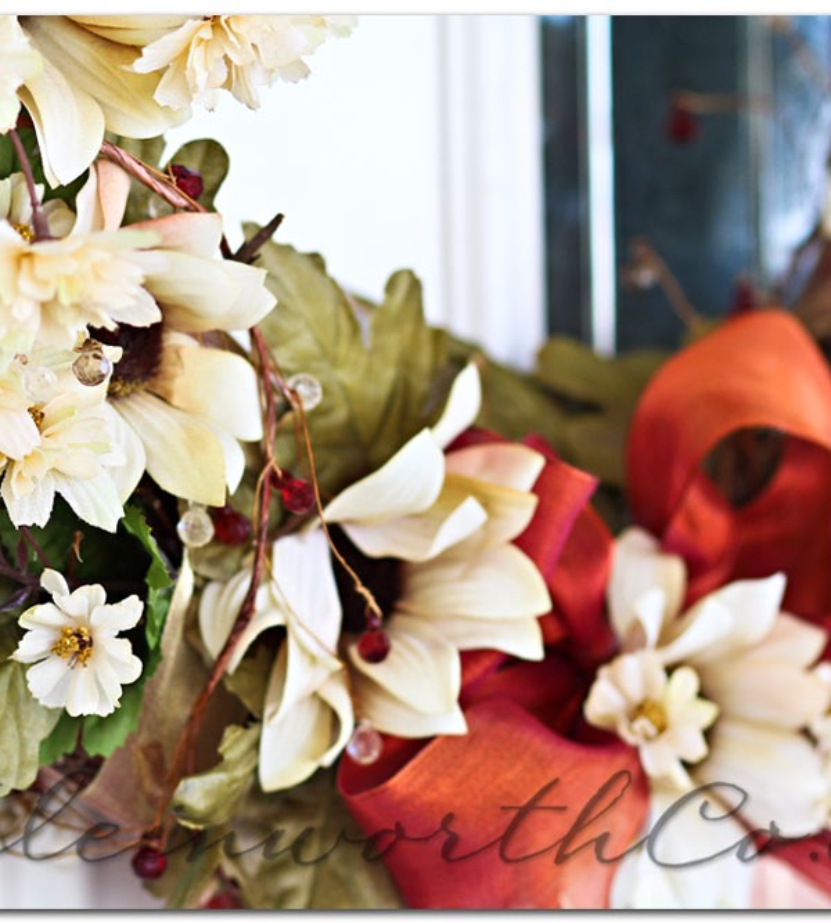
Q: Need depth of the magnolia blossom at (x=424, y=615) from the camera. Answer in inches. Leave out the unit.
A: 20.3
Q: Point (x=64, y=644) nearer to the lens than point (x=795, y=392)?
A: yes
Q: How much is the distance from point (x=795, y=392) to the magnolia blossom at (x=424, y=615) in inches? Leave out the unit.
A: 6.2
Q: Point (x=689, y=579) is how far from the camera in inches? Leave out the unit.
A: 22.9
Q: how far is it point (x=64, y=644) to point (x=689, y=579)
Answer in inches. Leave out the unit.
A: 9.0
Q: Estimate how far from the lens point (x=360, y=176) is. Answer in inches. Leave out the unit.
A: 23.3
